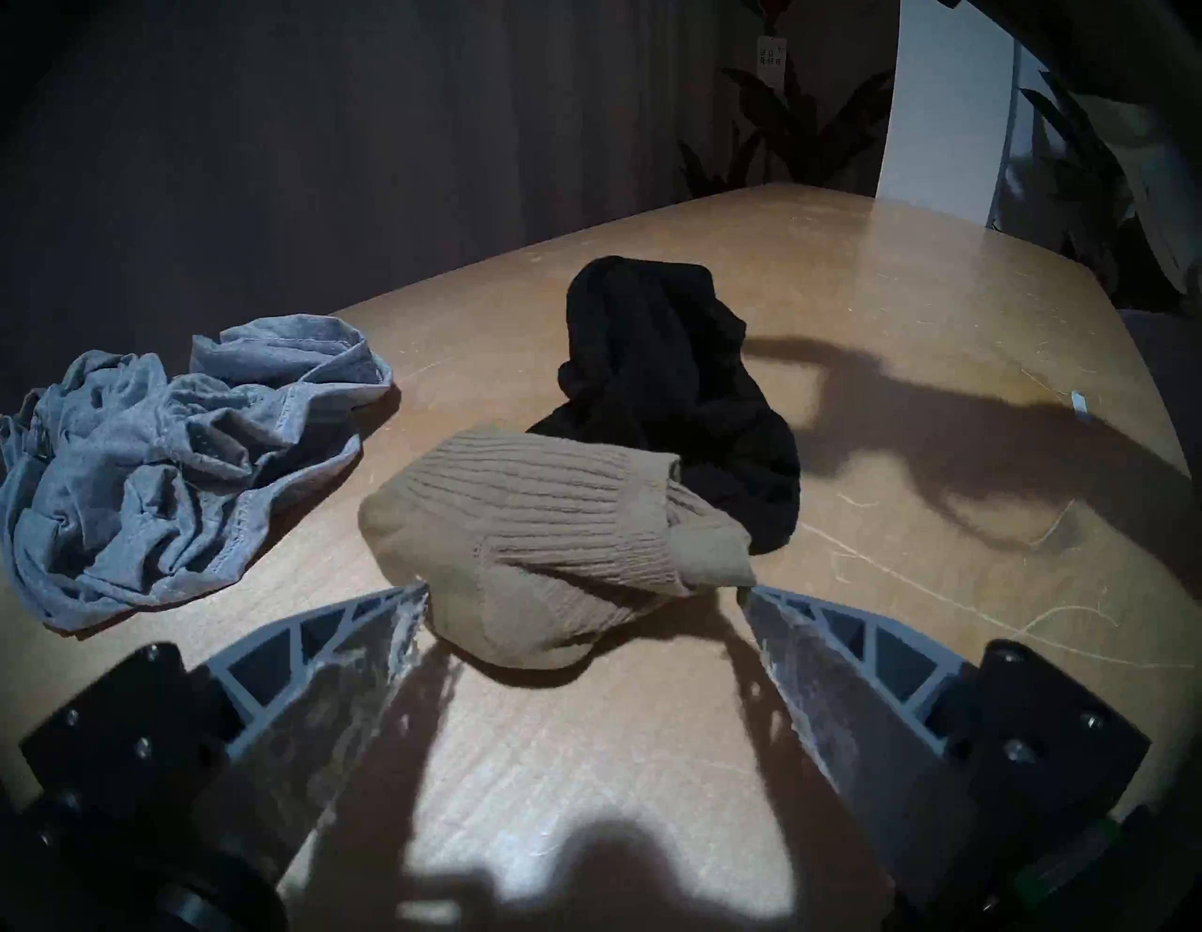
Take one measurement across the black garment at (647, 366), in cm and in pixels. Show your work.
Real span ≈ 10.1 cm
Endpoints: (566, 322), (797, 447)
Apparent span = sqrt((797 - 566)^2 + (447 - 322)^2) = 263 px
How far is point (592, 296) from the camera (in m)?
0.184
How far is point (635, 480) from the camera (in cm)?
11.6
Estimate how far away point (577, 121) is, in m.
0.987
